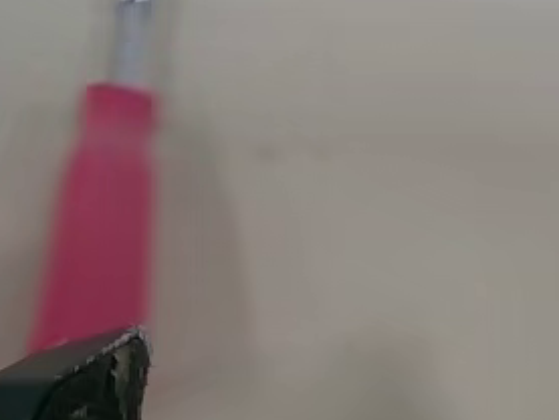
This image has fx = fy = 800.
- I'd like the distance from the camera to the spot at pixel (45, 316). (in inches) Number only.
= 5.7
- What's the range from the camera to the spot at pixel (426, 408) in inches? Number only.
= 6.3
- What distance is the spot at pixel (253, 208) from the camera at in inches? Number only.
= 7.6
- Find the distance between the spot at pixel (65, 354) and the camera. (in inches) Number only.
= 3.3
